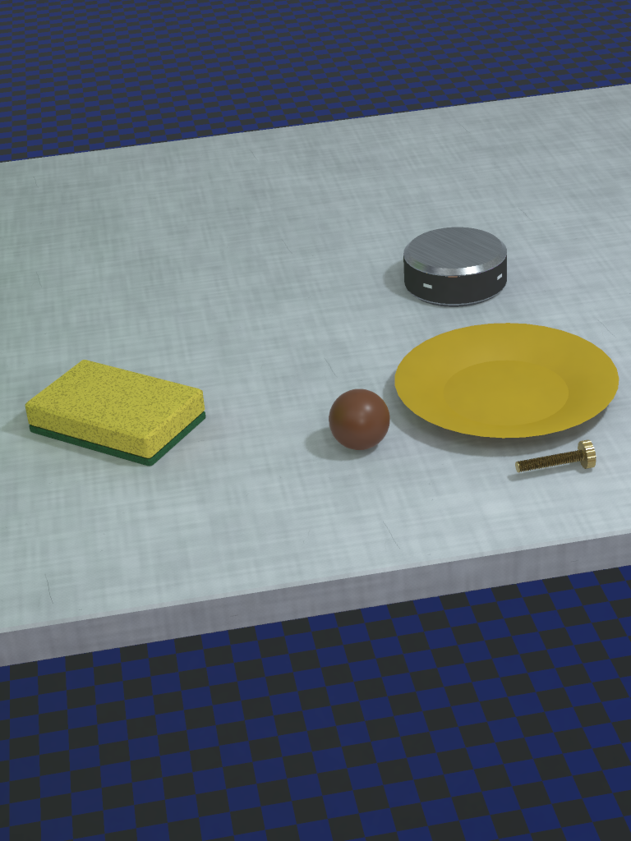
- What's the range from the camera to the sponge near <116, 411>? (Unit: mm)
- 1061 millimetres
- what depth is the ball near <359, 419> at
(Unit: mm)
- 1018 millimetres
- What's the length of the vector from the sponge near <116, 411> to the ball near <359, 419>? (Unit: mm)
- 177 millimetres
